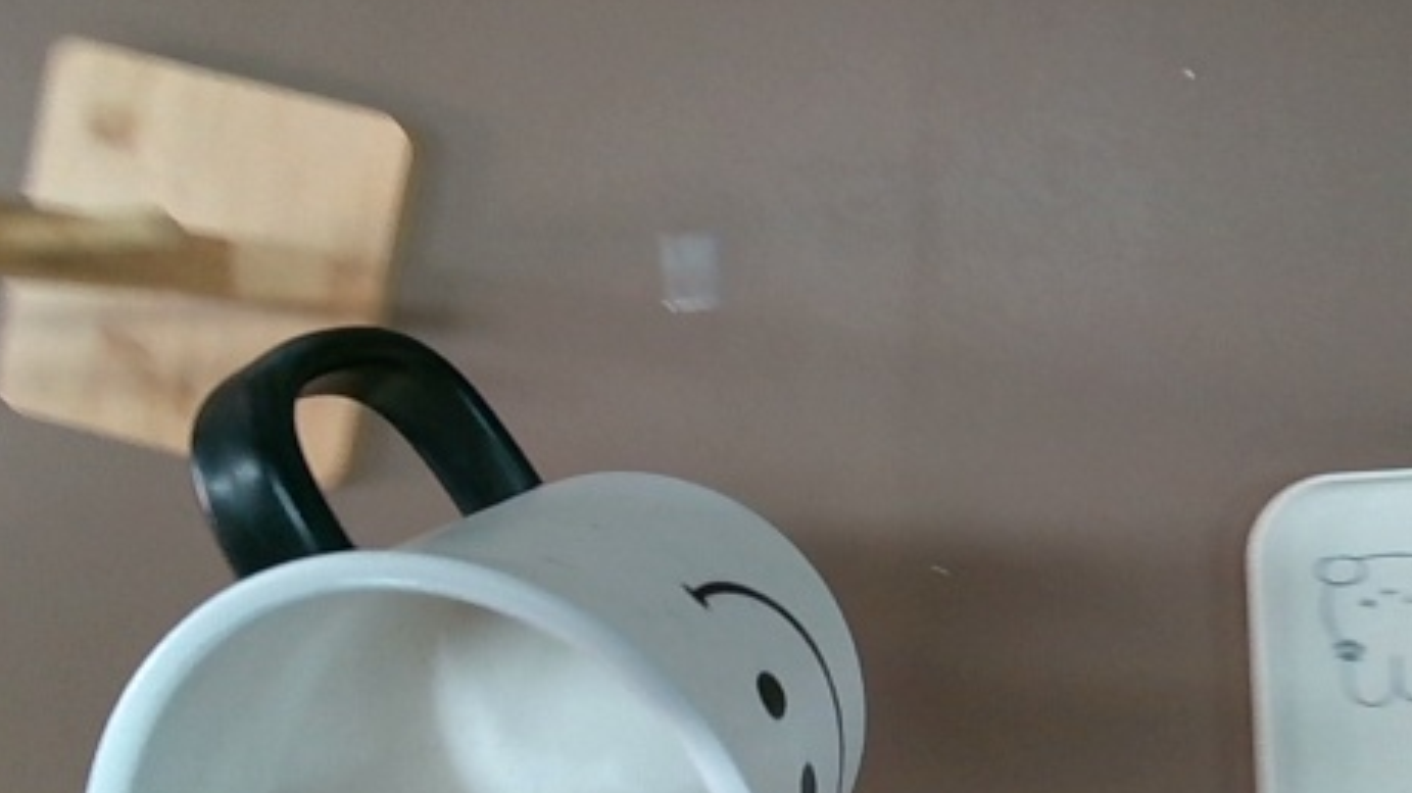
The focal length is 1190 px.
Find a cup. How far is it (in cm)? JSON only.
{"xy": [436, 757], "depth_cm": 21.6}
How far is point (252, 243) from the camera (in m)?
0.498
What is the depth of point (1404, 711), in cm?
47.9
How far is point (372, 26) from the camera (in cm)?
49.7
